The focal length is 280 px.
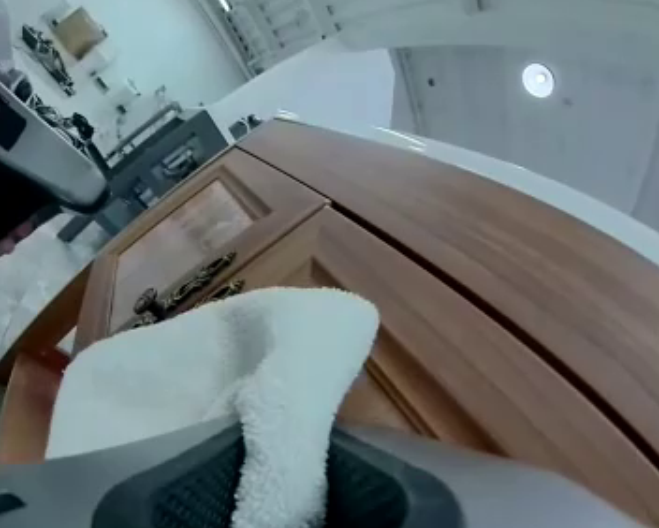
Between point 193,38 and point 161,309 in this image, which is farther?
point 193,38

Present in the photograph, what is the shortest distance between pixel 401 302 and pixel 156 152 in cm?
116.2

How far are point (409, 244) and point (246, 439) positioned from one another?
124 mm

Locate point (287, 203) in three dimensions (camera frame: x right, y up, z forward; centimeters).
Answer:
(-3.4, 5.1, 23.1)

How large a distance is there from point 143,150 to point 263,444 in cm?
191.9

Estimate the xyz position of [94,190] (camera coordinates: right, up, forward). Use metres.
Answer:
(-0.127, 0.043, 0.121)

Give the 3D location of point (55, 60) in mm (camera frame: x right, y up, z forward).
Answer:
(-2509, 2014, 1604)

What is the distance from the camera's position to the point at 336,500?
77 mm

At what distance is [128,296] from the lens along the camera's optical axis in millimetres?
249

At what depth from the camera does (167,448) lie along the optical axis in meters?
0.064

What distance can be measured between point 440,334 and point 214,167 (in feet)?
1.248

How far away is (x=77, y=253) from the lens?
35.28 inches

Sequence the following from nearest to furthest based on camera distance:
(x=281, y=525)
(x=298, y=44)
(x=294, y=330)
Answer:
(x=281, y=525)
(x=294, y=330)
(x=298, y=44)

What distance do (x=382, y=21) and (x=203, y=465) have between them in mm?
3563

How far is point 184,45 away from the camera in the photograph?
4046mm

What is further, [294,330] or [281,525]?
[294,330]

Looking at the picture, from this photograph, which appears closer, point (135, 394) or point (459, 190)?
point (135, 394)

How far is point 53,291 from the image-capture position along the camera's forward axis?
653 mm

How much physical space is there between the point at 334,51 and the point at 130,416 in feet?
13.205

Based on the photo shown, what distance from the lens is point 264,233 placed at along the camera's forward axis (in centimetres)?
21.5

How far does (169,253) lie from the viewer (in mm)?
276

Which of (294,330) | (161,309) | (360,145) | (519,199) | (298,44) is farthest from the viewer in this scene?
(298,44)

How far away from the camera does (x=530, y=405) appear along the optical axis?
0.289ft
